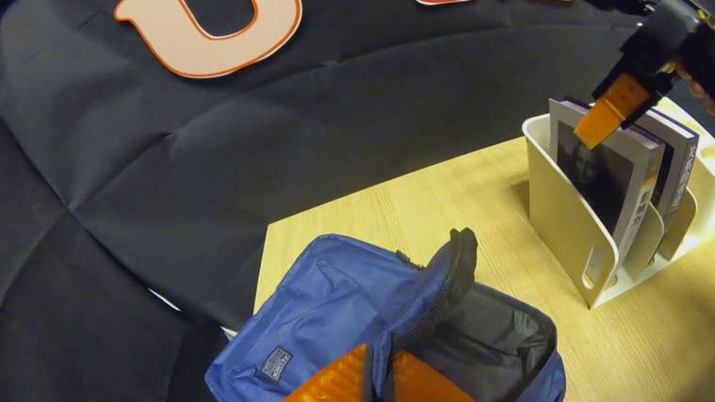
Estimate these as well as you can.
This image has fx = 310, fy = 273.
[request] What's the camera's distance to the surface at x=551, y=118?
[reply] Approximately 327mm.
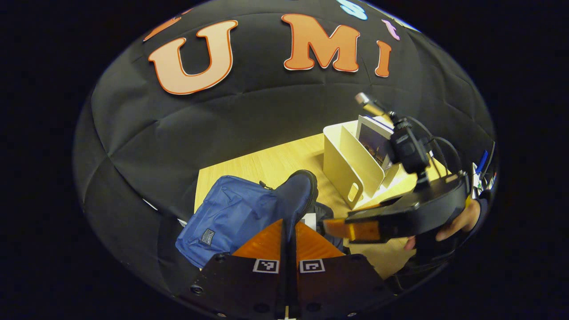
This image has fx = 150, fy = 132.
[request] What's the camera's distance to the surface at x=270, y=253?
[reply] Approximately 79mm.
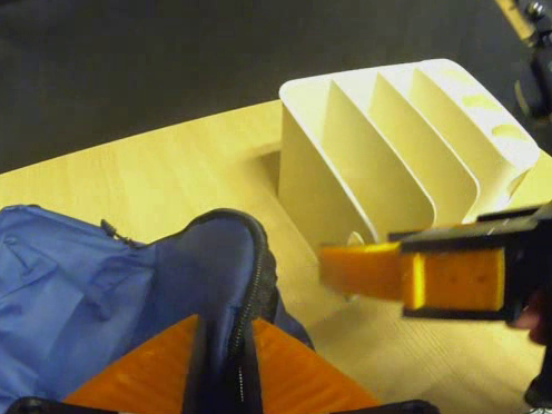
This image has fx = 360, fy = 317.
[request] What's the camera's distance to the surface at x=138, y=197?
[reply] Approximately 512mm.
